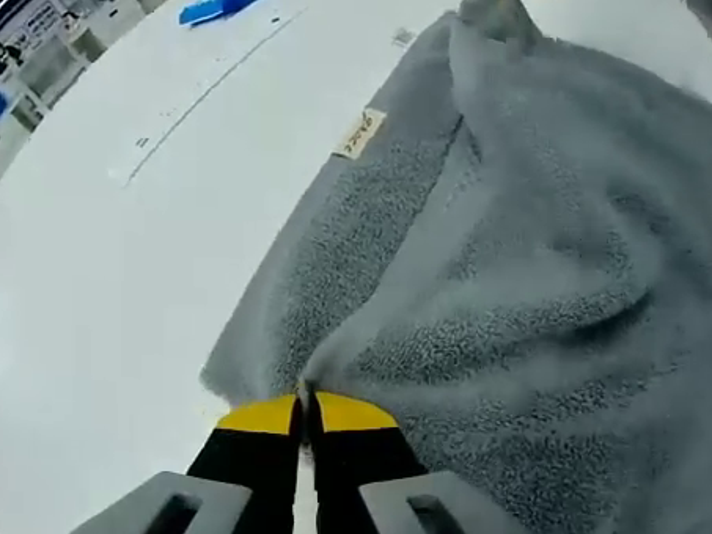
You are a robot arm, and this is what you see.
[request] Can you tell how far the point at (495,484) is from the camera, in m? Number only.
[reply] 0.100
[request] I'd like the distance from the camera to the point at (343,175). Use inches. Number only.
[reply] 6.7
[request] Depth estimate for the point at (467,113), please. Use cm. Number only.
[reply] 15.5
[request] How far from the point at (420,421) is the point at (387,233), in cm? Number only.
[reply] 8.2
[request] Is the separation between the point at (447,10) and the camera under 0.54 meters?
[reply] yes
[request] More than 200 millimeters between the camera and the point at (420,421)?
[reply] no
